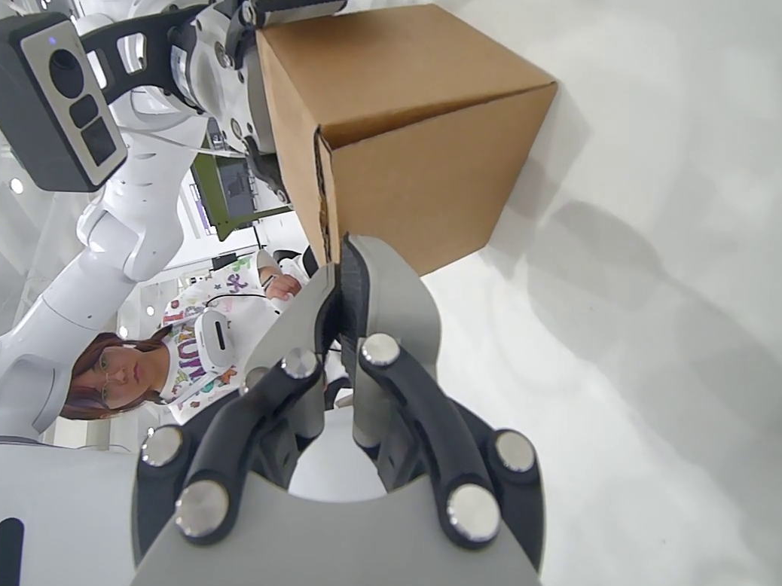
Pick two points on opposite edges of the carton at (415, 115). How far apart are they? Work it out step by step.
Real size ≈ 11.1 cm
Edge pixels: (398, 7), (440, 267)
Size in the image = √((440 - 398)² + (267 - 7)²) = 263 px
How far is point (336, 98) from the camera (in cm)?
10.5
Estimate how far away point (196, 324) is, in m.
0.90
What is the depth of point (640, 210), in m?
0.10
